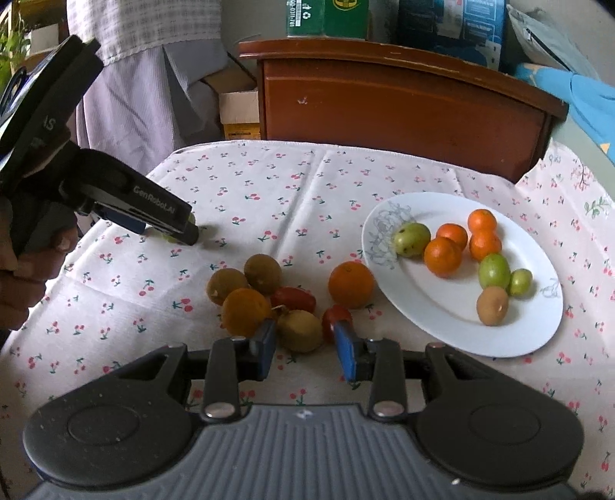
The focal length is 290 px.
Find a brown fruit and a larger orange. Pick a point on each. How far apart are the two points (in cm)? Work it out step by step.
Brown fruit: pixel (300, 331), depth ≈ 16.2 cm
Larger orange: pixel (351, 285), depth ≈ 18.9 cm
Difference in the image plane ≈ 4.1 cm
Depth difference = 18.9 − 16.2 = 2.7 cm
Distance = √(difference in the image plane² + depth difference²) = √(4.1² + 2.7²) = 4.9 cm
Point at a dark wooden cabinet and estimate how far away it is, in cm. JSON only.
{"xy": [404, 108], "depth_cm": 34.0}
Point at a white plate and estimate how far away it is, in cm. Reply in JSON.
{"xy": [442, 327], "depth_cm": 17.1}
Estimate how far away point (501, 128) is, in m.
0.31
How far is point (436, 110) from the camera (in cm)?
32.6
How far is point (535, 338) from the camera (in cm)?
15.4
